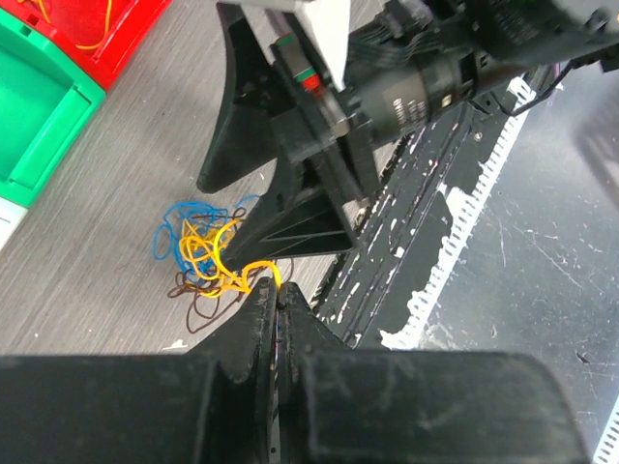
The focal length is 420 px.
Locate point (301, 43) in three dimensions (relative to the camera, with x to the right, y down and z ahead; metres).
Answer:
(-0.004, -0.076, 0.169)

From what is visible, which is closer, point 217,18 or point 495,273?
point 217,18

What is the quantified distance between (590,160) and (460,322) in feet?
0.976

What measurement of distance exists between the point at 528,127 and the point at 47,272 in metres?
0.582

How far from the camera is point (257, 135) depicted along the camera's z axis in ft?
0.825

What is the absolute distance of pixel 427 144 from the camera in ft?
1.663

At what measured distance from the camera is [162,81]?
401mm

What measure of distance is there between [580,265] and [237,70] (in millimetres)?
568

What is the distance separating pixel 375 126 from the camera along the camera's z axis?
193mm

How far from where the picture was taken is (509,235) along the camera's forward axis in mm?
546

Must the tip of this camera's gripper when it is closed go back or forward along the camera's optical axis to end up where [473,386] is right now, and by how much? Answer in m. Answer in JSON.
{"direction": "back", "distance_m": 0.115}

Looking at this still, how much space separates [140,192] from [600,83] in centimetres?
62.2

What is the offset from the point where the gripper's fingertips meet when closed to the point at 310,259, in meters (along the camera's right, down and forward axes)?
(0.014, 0.011, 0.308)

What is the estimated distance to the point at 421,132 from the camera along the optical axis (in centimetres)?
50.3

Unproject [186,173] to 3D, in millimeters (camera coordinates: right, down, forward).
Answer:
(-123, -58, 409)

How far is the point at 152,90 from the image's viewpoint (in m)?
0.398

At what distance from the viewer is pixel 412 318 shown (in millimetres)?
497

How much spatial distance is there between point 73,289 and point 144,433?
0.404 metres

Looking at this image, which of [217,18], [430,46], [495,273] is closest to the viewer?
[430,46]

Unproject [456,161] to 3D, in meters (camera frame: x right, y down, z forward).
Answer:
(0.177, -0.085, 0.518)

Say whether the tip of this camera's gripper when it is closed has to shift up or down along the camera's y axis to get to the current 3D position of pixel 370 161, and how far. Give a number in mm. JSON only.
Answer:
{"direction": "up", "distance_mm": 51}

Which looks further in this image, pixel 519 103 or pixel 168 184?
pixel 519 103

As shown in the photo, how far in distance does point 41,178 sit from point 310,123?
0.946 ft

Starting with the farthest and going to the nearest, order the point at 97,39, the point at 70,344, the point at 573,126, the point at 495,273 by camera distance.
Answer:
1. the point at 573,126
2. the point at 495,273
3. the point at 70,344
4. the point at 97,39

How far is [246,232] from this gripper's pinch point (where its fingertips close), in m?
0.077

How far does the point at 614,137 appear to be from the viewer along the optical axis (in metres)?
0.610

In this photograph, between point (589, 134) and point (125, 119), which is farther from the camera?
point (589, 134)
